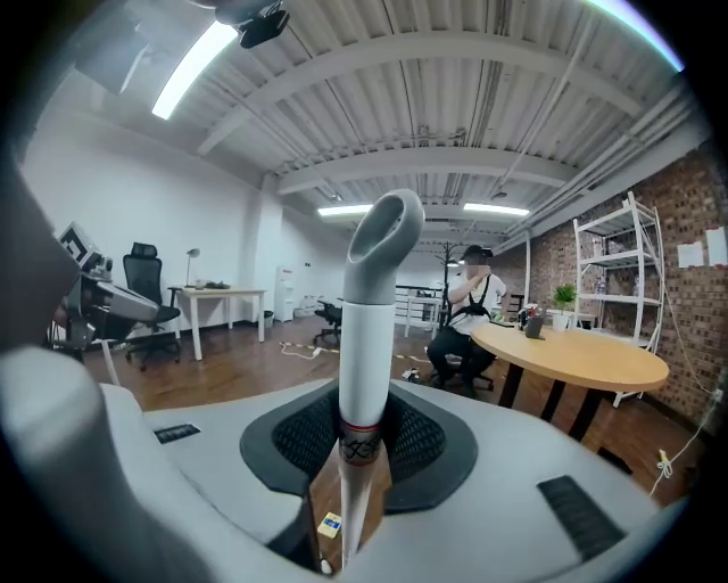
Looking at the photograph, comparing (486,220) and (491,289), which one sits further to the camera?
(486,220)

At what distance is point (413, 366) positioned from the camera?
294.6 cm

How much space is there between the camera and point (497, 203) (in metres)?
4.367

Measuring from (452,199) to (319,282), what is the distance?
6.530 metres

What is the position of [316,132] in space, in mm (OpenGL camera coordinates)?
(-891, 3269, -2835)

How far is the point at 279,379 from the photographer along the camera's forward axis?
213.9cm

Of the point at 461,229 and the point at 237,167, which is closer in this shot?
the point at 237,167

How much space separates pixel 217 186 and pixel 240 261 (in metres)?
2.072

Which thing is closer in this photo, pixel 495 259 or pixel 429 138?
pixel 429 138

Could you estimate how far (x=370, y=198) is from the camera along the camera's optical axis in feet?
19.134

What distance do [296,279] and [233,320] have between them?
289.2 centimetres

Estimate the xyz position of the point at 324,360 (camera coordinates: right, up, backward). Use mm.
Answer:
(-624, -1305, -2949)

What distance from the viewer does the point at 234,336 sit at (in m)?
3.445

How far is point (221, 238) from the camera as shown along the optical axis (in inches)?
140.71

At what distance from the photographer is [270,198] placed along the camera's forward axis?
439.5 cm

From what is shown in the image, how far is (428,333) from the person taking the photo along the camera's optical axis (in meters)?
5.334

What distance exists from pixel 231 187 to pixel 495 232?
9.893 meters
